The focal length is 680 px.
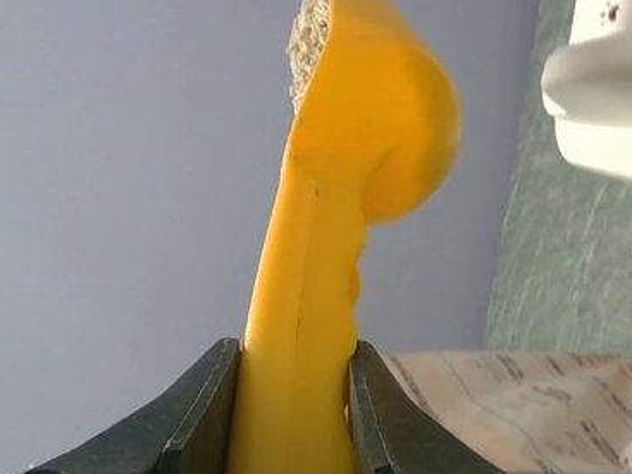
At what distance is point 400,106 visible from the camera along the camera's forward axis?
18.3 cm

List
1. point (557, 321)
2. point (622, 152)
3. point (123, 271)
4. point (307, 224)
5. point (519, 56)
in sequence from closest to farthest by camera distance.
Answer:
1. point (307, 224)
2. point (622, 152)
3. point (557, 321)
4. point (123, 271)
5. point (519, 56)

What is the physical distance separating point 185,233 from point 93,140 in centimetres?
15.7

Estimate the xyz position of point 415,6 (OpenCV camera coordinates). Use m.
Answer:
(0.127, -0.294, 0.875)

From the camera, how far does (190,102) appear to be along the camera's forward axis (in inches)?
32.99

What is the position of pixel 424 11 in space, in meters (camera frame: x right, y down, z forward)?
(0.138, -0.287, 0.875)

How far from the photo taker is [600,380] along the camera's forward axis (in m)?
0.332

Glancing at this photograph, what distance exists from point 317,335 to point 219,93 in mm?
742

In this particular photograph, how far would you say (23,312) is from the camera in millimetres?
792

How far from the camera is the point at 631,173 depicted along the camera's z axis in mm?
292

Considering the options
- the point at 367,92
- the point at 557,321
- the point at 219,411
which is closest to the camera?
the point at 219,411

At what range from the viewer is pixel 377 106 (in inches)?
7.16

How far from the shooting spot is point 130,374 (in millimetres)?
795

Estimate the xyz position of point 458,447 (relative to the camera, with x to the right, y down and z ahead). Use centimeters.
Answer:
(1.9, 2.7, 8.6)

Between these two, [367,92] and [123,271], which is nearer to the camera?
[367,92]

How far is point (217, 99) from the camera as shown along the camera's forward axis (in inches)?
33.12

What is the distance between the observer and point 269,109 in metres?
0.845

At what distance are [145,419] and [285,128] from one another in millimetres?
767

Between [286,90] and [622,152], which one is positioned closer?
[622,152]

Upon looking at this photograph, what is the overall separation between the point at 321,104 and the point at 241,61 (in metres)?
0.699

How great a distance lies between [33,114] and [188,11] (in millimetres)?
227

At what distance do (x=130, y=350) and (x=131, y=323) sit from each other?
1.29 inches

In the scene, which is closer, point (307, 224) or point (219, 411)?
point (219, 411)
